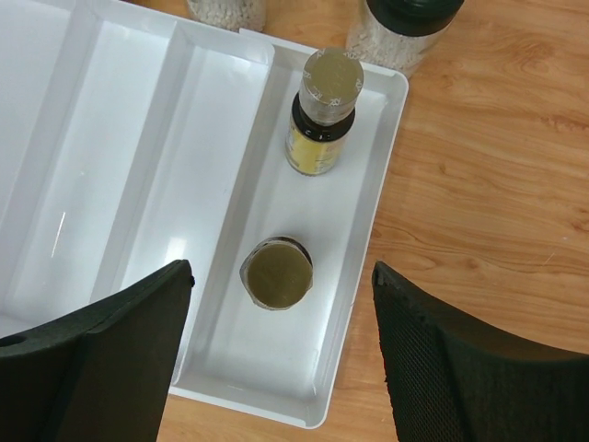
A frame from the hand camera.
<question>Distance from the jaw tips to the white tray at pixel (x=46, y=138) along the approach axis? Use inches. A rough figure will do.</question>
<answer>about 7 in</answer>
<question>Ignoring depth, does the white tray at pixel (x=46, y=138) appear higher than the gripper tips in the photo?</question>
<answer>yes</answer>
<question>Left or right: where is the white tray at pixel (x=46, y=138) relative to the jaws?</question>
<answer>left</answer>
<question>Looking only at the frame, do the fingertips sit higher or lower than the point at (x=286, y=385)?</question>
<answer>higher</answer>
